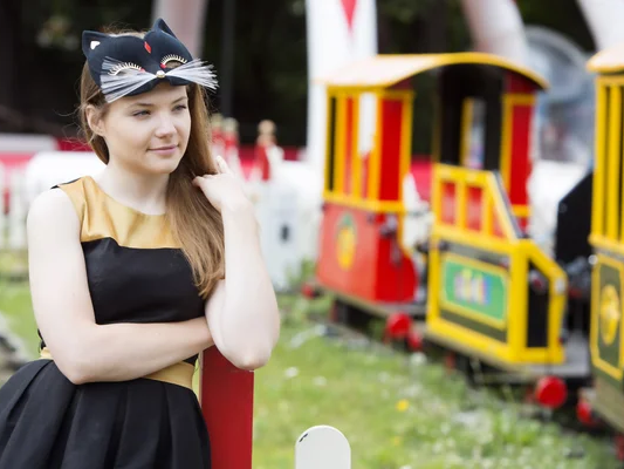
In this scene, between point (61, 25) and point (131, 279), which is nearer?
point (131, 279)

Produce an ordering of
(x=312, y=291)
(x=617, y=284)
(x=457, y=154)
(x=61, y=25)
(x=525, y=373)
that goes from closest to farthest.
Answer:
(x=617, y=284)
(x=525, y=373)
(x=457, y=154)
(x=312, y=291)
(x=61, y=25)

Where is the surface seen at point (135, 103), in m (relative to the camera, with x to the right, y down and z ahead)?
(-0.34, -0.25, 3.36)

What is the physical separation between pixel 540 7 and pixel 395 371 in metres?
23.1

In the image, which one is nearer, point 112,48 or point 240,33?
point 112,48

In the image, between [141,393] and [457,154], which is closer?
[141,393]

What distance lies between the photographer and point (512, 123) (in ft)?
35.9

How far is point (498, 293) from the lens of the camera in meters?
9.15

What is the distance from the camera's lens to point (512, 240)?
889 cm

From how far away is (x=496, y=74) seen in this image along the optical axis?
10617 millimetres

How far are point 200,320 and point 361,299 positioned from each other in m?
8.13

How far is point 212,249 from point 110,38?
466 millimetres

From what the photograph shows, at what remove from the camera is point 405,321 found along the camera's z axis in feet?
35.2

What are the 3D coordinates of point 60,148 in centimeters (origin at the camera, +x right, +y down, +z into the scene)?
(-359, -123, 2465)

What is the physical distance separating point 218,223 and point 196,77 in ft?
1.08

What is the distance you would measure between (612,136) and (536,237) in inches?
168

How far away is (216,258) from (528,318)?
18.3 ft

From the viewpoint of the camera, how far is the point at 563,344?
900 cm

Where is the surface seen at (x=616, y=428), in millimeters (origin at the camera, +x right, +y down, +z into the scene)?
(1291, 822, 7338)

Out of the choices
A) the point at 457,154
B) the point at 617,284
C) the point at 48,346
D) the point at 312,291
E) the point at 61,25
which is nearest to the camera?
the point at 48,346

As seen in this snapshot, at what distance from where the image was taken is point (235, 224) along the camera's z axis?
3.41m

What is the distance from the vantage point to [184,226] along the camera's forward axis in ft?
11.4

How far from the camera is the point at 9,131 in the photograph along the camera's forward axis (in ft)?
99.8
